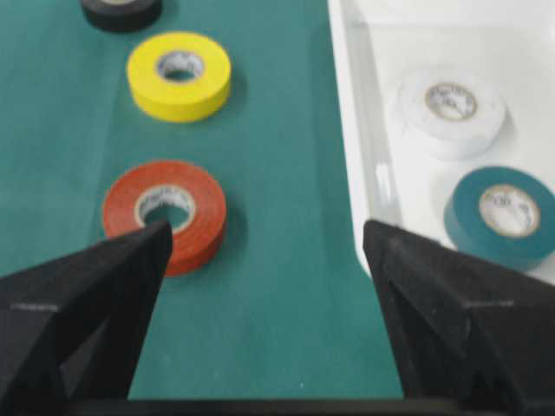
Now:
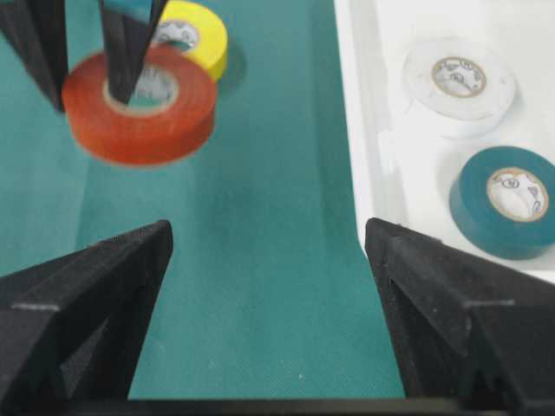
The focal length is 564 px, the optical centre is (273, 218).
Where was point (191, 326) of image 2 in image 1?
[195, 338]
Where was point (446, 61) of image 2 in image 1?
[438, 88]
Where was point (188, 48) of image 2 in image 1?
[193, 77]
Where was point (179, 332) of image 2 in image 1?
[183, 343]
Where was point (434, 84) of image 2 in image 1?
[427, 108]
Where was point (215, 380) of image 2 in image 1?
[219, 390]
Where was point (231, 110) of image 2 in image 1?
[234, 134]
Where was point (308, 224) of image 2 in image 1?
[308, 240]
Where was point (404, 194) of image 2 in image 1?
[400, 212]
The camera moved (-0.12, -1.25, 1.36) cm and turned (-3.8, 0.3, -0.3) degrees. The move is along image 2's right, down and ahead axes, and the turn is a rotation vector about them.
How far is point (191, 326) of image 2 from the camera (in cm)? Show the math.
Same point in image 1: (195, 338)
Lens distortion: small
Without the rotation = (195, 338) rotated by (3.8, -0.3, 0.3) degrees = (192, 299)
Parallax in y = 299 - 326 = -27 px
Pixels from centre = 299 - 218 = 81 px
Depth = (focal length × move down - pixels from centre × move ahead) / parallax = (564 × (-1.25) - 81 × 1.36) / (-27) = (-705 - 110.16) / (-27) = -815.16 / (-27) = 30.2 cm
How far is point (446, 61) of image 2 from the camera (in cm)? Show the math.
Same point in image 1: (438, 88)
Lens distortion: small
Without the rotation = (438, 88) rotated by (3.8, -0.3, 0.3) degrees = (438, 49)
Parallax in y = 49 - 61 = -12 px
Pixels from centre = 49 - 218 = -169 px
Depth = (focal length × move down - pixels from centre × move ahead) / parallax = (564 × (-1.25) - (-169) × 1.36) / (-12) = (-705 - (-229.84)) / (-12) = -475.16 / (-12) = 39.6 cm
